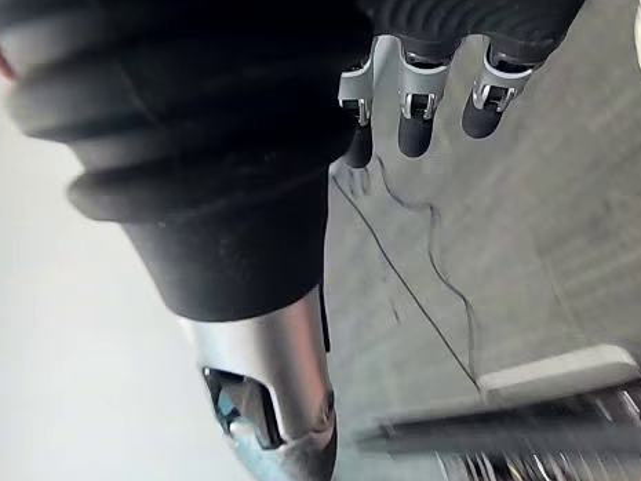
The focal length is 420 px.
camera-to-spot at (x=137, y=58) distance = 5 cm
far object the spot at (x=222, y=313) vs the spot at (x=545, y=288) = the spot at (x=545, y=288)
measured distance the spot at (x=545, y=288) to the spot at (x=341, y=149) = 99 cm
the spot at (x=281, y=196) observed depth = 6 cm
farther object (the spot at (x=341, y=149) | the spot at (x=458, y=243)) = the spot at (x=458, y=243)
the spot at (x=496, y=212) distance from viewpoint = 101 cm
